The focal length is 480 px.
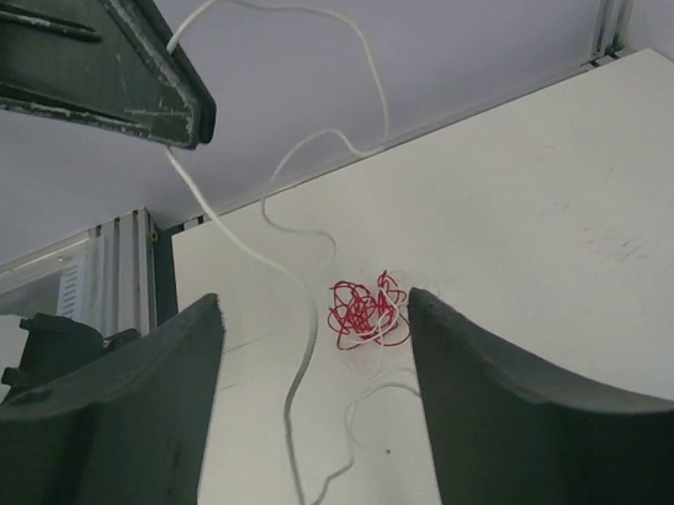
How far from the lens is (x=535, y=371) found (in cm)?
8.6

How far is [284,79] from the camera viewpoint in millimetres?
610

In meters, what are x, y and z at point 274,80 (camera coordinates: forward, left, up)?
(0.607, 0.080, 0.220)

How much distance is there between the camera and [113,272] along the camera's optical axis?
629 mm

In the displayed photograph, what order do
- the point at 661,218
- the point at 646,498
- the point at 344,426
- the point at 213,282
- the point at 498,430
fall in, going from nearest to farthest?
the point at 646,498
the point at 498,430
the point at 344,426
the point at 661,218
the point at 213,282

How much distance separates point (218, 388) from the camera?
0.494m

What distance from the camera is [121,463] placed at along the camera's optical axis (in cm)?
7.3

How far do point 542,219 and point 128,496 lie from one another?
0.523 metres

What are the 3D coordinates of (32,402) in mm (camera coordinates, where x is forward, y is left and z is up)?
(69, 45, -22)

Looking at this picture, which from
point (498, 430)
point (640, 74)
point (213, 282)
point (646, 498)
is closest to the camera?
point (646, 498)

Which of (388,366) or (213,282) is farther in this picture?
(213,282)

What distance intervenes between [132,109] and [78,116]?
1.5 cm

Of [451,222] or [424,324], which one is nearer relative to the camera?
[424,324]

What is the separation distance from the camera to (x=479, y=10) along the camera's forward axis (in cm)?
62.1

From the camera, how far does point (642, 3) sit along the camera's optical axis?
632mm

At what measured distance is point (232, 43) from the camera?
21.90 inches

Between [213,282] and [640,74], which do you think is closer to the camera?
[213,282]

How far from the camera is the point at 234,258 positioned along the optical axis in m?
0.600

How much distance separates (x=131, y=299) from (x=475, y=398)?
0.577m

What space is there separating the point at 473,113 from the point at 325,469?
527 mm

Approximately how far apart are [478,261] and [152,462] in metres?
0.465

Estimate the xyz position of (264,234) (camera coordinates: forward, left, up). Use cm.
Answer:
(61.2, 9.3, 2.3)

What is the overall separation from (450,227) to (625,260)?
174mm
